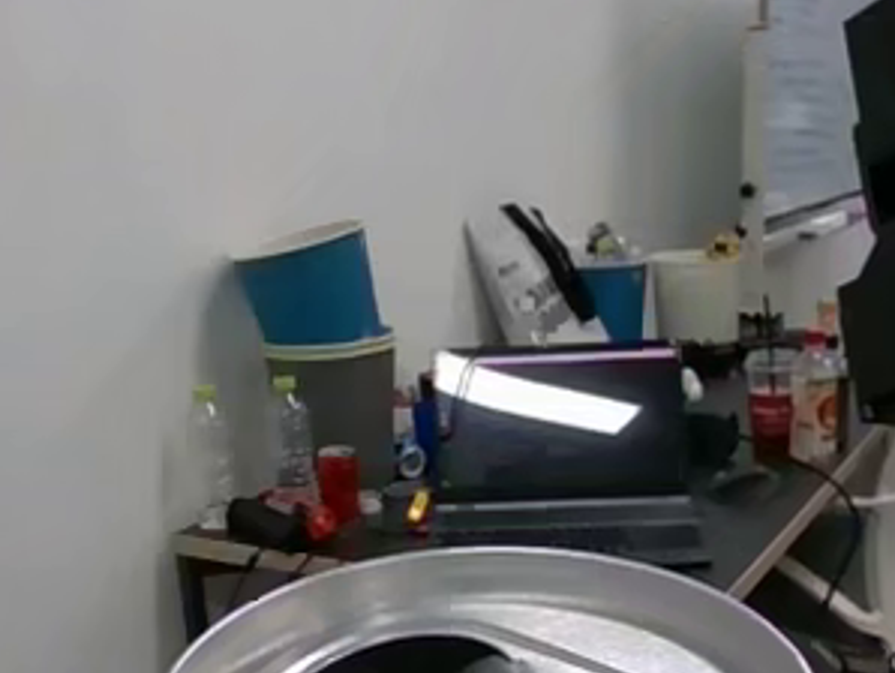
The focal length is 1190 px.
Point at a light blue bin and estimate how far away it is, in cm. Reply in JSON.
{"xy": [325, 280], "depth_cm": 166.0}
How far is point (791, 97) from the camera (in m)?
3.083
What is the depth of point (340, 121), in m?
1.911
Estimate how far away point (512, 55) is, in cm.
237.7
